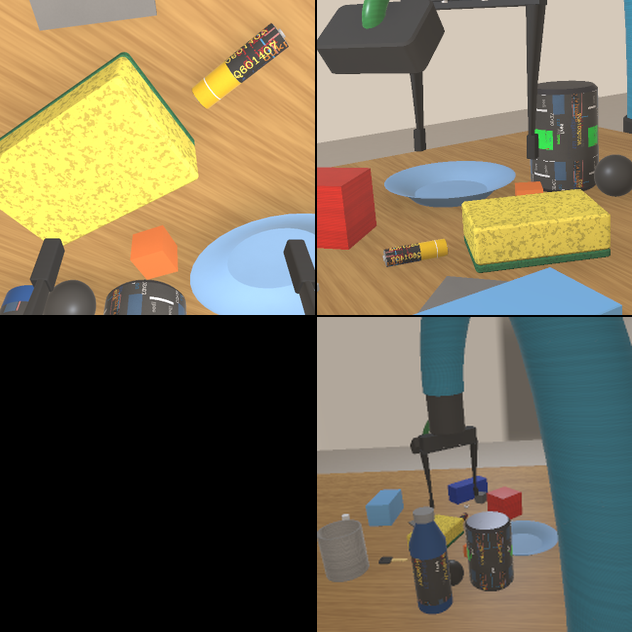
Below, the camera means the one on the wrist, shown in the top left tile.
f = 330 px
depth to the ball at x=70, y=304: 26.3 cm
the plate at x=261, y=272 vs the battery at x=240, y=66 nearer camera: the battery
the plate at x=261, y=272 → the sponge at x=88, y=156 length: 19.0 cm
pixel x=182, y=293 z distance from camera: 30.5 cm
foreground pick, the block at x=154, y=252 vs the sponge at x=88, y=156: the sponge
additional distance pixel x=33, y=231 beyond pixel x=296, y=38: 3.8 cm
